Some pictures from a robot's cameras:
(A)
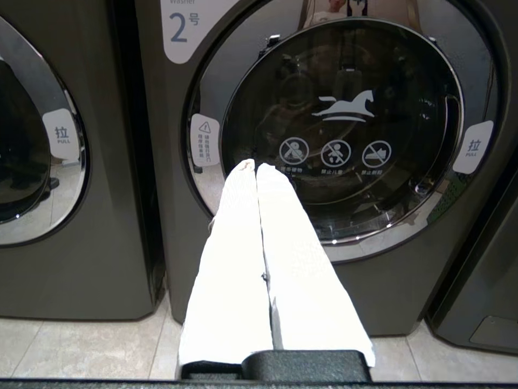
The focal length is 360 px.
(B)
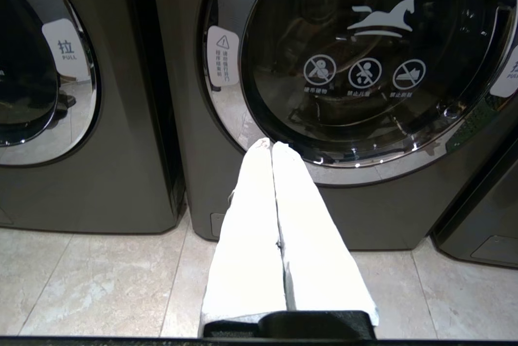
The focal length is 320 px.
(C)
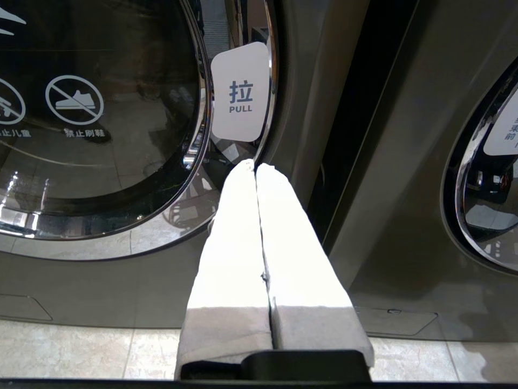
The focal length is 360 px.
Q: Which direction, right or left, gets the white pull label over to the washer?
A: left
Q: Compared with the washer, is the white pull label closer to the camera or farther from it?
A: closer
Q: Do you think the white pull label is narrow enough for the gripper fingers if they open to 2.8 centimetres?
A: no
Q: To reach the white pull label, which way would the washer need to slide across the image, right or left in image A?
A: right
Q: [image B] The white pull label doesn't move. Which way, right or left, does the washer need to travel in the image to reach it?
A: left
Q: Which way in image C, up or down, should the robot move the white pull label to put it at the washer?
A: down
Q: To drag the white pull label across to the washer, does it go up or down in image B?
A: down
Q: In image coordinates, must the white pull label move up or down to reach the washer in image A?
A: down
